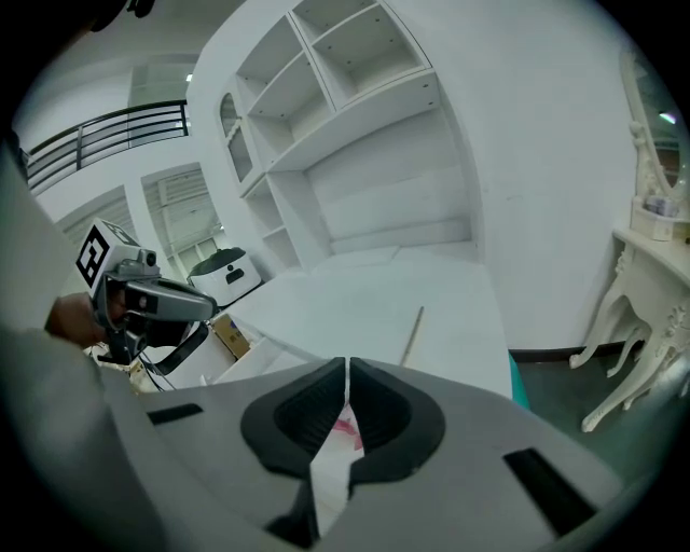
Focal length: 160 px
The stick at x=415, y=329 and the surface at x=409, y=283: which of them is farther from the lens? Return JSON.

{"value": "surface at x=409, y=283"}

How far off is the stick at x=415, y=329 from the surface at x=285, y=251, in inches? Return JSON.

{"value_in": 35.2}

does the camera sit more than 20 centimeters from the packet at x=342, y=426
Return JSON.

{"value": true}

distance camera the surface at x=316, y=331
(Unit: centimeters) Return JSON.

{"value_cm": 35.8}

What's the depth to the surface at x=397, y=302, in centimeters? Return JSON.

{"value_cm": 35.9}

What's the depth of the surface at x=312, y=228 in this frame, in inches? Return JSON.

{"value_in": 32.1}

